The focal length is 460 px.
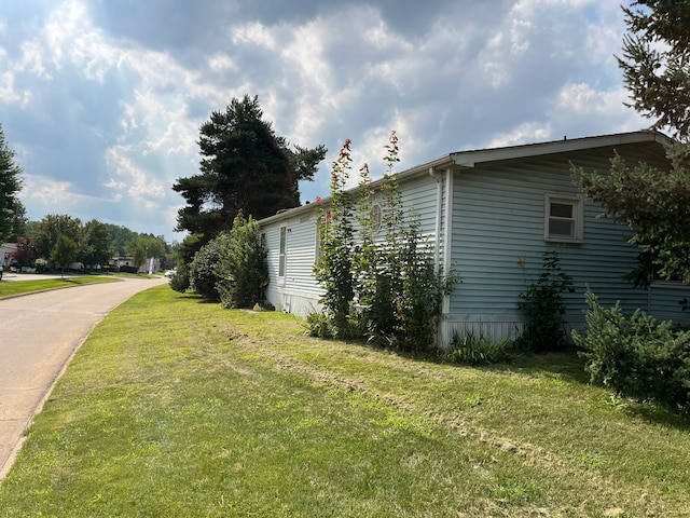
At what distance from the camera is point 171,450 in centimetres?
391

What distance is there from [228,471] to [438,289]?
4.68 metres

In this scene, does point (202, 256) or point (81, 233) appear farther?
point (81, 233)

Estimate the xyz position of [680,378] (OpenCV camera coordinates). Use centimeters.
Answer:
(310, 110, 424)

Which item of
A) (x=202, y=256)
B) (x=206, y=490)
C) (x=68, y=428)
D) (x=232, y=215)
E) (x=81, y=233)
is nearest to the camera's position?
(x=206, y=490)

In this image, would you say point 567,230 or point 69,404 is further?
point 567,230

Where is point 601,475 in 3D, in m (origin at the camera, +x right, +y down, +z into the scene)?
(1.89, 1.60, 3.40)

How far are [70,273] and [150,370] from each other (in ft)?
193

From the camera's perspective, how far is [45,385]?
252 inches

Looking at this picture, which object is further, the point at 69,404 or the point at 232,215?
the point at 232,215

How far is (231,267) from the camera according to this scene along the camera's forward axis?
16.3 metres

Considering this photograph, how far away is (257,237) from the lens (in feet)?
56.9

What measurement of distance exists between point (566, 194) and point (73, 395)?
8291 mm

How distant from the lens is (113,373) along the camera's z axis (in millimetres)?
6750

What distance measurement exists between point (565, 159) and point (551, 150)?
31.0 inches

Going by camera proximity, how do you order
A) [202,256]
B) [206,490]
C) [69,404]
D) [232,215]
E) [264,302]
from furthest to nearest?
[232,215] → [202,256] → [264,302] → [69,404] → [206,490]

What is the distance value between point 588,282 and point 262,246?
11706 mm

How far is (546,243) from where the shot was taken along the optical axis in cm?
809

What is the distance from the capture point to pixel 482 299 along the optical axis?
7617mm

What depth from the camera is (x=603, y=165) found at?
8.64m

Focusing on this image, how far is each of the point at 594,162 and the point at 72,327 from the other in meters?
12.9

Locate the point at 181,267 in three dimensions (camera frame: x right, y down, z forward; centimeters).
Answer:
(-884, 44, 2491)

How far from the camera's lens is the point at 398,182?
8.84 metres
